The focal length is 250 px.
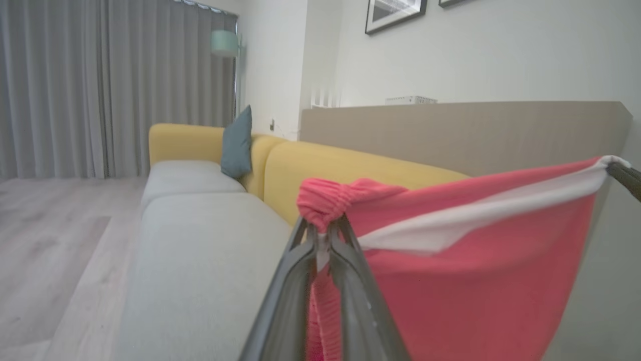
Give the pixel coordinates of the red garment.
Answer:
(476, 271)

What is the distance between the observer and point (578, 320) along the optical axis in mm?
676

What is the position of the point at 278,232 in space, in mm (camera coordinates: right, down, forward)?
(-159, 156, 932)

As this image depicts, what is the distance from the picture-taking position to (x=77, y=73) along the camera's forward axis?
240.7 centimetres

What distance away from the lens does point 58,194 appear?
2025 mm

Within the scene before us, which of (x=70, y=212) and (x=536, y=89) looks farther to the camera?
(x=70, y=212)

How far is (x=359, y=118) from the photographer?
1.217 meters

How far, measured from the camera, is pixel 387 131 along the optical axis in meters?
1.064

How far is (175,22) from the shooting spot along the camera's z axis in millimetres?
2771

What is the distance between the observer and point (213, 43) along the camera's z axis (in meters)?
2.614

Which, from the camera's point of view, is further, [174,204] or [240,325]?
[174,204]

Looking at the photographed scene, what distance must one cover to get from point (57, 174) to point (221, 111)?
1901 millimetres

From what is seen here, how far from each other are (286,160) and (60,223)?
1618 mm

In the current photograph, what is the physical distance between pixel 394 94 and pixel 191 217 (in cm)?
118.7

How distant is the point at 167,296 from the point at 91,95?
3.116 meters

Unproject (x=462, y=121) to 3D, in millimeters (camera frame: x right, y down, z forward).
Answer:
(463, -228, 787)

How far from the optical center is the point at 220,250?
72.8 centimetres
